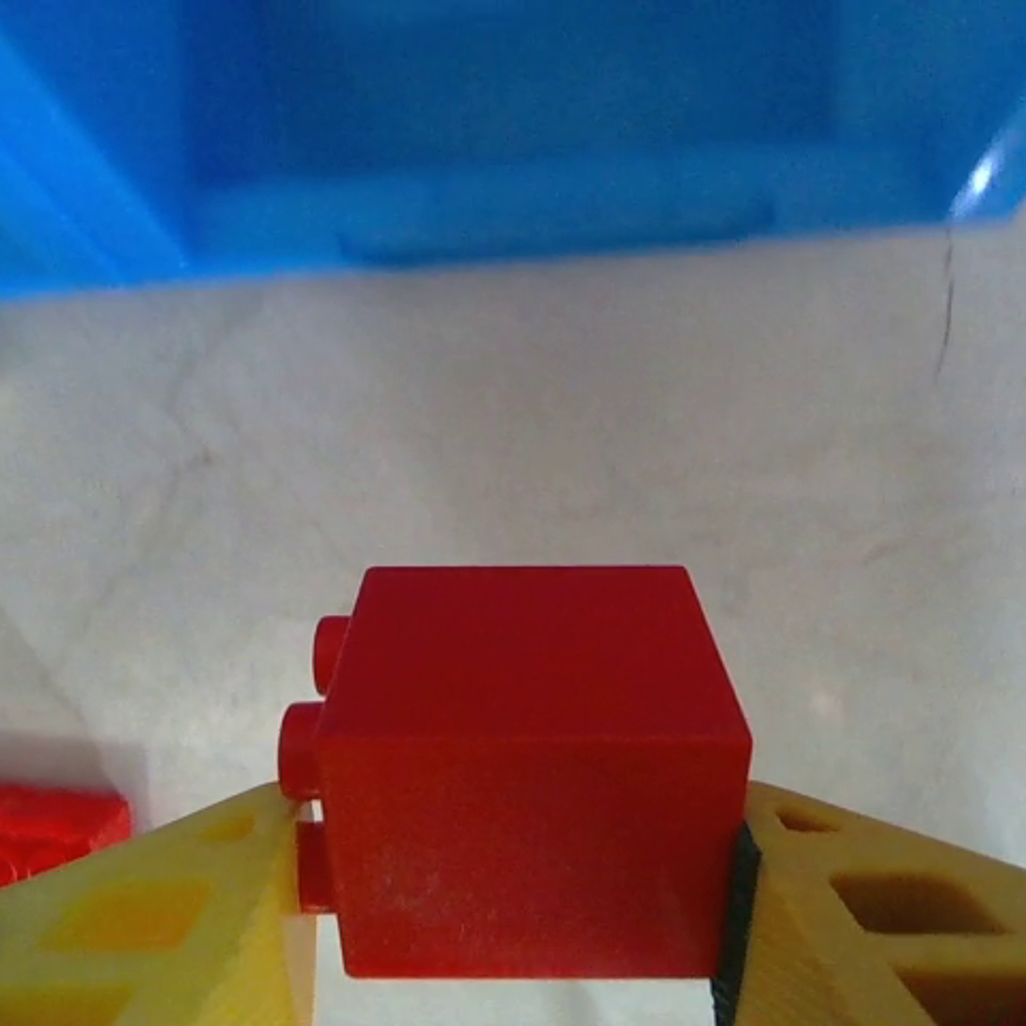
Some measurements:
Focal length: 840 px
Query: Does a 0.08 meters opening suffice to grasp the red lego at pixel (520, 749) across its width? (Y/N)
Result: Y
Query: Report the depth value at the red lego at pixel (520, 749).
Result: It's 7.7 centimeters away.
